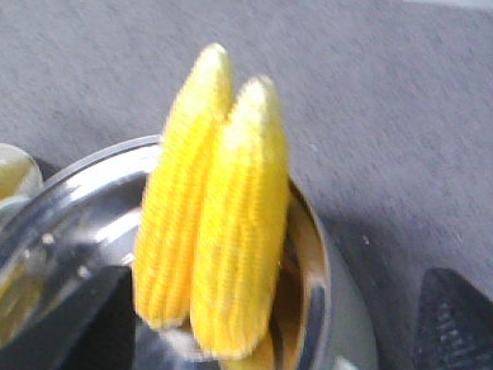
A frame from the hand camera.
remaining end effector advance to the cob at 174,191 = 22.7 cm
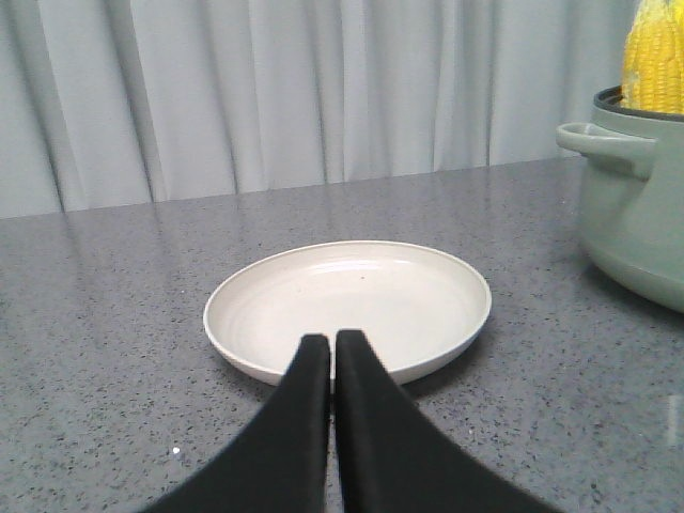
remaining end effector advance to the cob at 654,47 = 30.7 cm
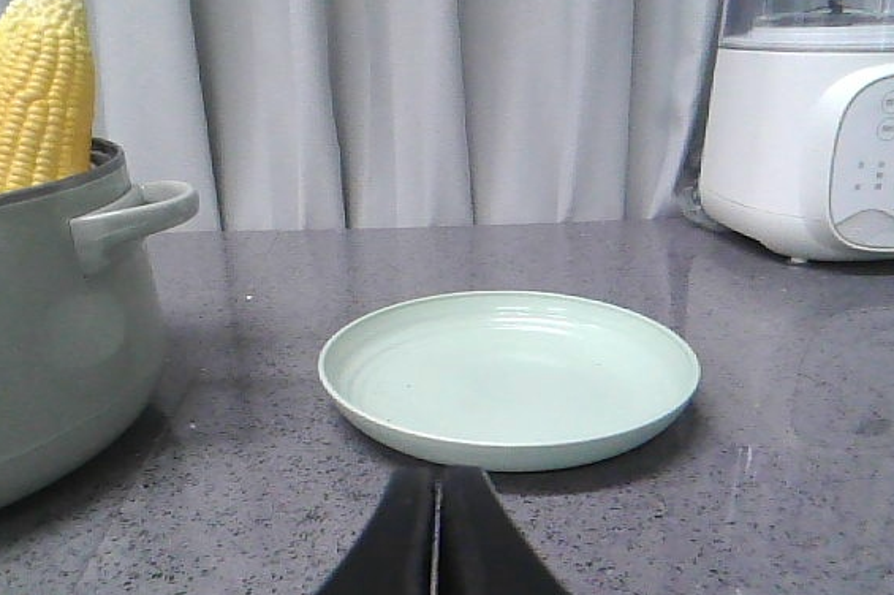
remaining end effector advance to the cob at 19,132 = 26.9 cm
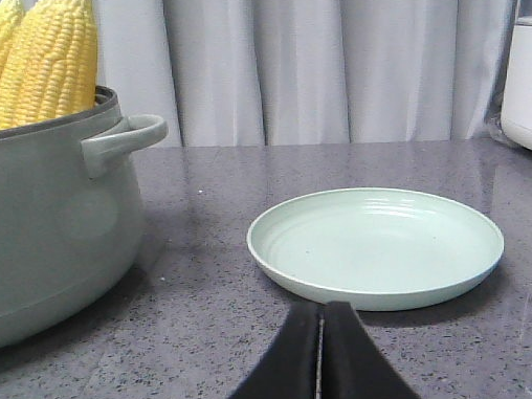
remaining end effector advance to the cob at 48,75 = 26.6 cm
